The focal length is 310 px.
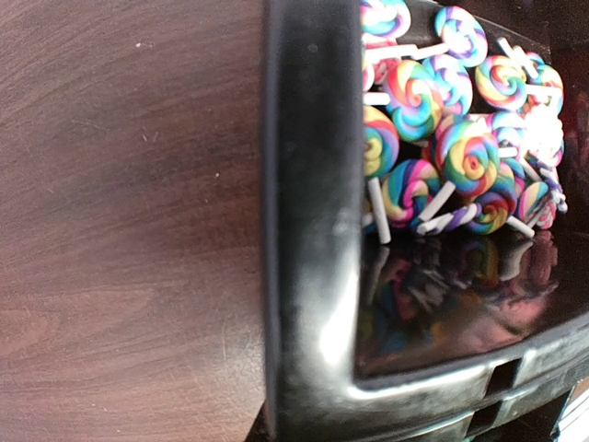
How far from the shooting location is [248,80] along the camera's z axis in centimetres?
14.7

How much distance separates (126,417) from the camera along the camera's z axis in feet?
0.530

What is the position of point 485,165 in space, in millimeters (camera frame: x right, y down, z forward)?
(63, -23, 93)

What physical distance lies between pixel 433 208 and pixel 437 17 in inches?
3.04

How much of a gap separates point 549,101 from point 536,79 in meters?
0.012

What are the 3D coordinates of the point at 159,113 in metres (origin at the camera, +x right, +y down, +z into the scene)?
(-0.075, -0.061, 0.143)

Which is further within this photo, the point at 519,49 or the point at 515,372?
the point at 519,49

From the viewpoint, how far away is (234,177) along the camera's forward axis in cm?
15.3

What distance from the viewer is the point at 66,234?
0.143 m

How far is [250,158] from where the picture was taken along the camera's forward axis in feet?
0.503

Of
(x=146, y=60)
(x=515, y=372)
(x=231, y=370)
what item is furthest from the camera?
(x=231, y=370)

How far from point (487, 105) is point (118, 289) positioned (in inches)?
8.06

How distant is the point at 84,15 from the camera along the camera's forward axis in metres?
0.125

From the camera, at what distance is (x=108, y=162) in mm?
142

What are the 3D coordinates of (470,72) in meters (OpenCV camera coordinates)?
(0.068, -0.064, 0.102)

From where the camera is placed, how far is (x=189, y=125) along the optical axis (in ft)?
0.480

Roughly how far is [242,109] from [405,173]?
94 mm

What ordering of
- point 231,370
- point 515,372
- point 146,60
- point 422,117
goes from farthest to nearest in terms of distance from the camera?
point 231,370
point 146,60
point 422,117
point 515,372

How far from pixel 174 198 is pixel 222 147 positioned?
36mm

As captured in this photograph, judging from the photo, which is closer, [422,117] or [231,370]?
[422,117]

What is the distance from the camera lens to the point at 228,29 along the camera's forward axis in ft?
0.465

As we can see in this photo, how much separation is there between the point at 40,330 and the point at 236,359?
0.444 ft

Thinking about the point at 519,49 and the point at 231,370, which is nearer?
the point at 519,49
